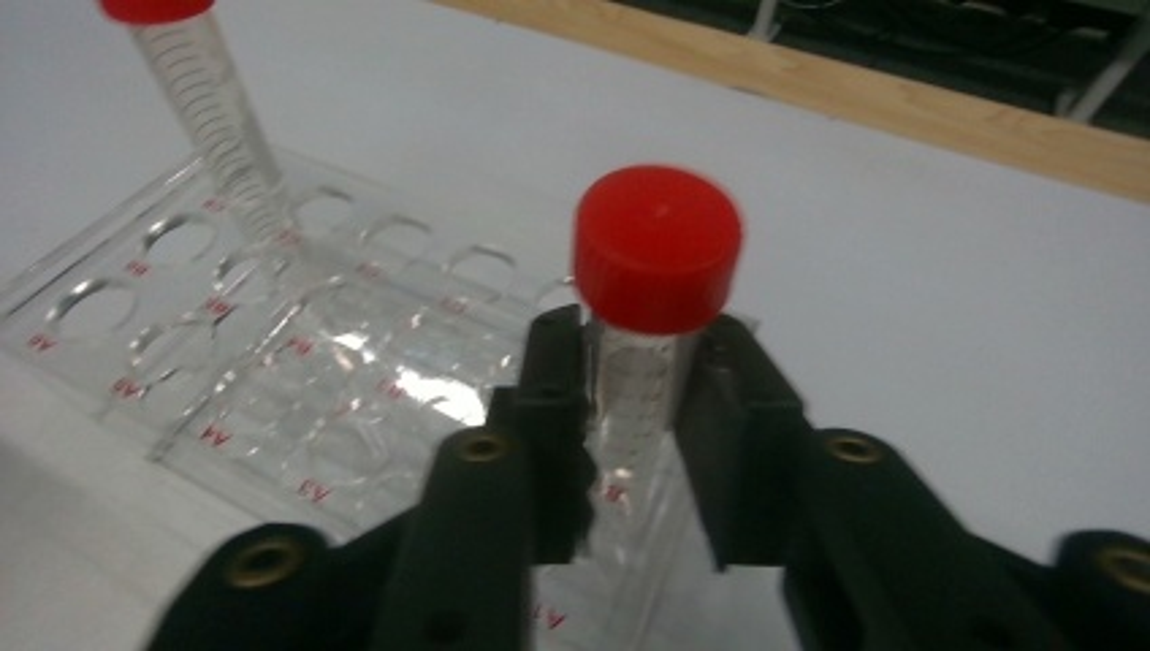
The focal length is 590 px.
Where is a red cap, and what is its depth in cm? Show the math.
Pixel: (657, 218)
Edges: (656, 166), (656, 332)
Size in pixels = 332 - 166 = 166 px
True size ≈ 1.8 cm
Depth = focal length × true size / size in pixels = 590 × 1.8 / 166 = 6.4 cm
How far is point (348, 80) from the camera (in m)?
0.314
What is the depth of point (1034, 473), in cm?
18.8
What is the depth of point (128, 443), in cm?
18.7
